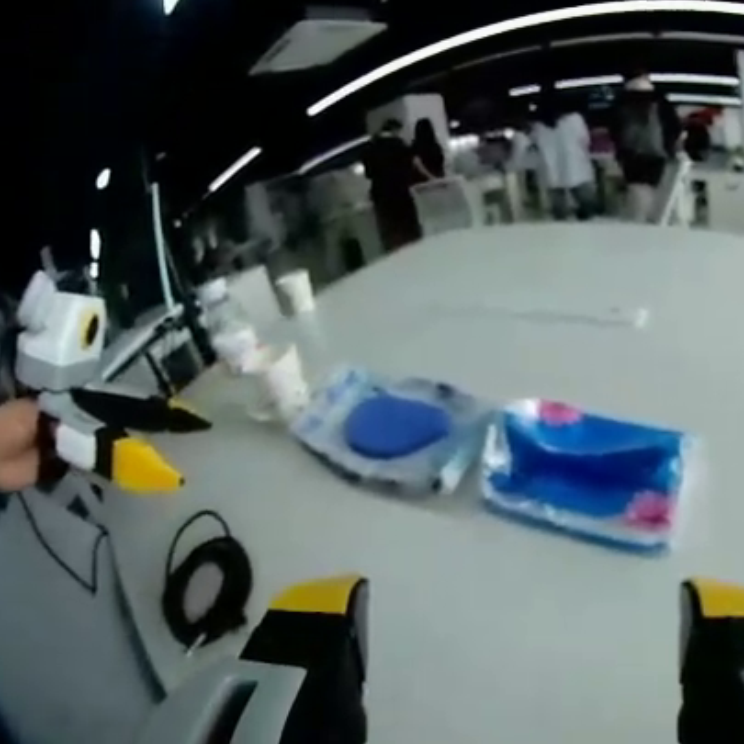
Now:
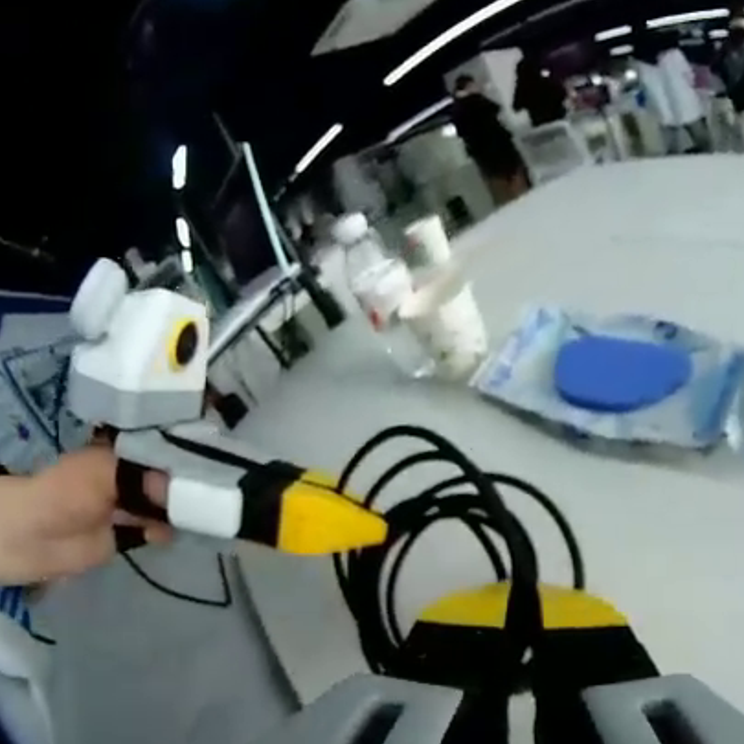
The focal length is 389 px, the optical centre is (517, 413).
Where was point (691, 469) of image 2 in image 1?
[430, 505]
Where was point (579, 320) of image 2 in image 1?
[378, 381]
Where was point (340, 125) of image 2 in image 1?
[259, 149]
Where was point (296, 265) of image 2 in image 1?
[180, 306]
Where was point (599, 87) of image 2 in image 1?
[506, 141]
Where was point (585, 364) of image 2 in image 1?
[370, 418]
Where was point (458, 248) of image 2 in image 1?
[317, 304]
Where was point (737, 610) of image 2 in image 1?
[439, 614]
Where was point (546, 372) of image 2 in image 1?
[342, 423]
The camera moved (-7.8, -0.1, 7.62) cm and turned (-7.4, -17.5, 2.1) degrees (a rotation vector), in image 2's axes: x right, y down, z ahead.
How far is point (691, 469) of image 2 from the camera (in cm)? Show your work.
In image 1: (430, 505)
Lens distortion: too large to triangulate
Depth by eye: about 20.6 cm
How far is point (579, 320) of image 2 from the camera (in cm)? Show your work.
In image 1: (378, 381)
Lens distortion: too large to triangulate
Depth by eye: about 33.3 cm
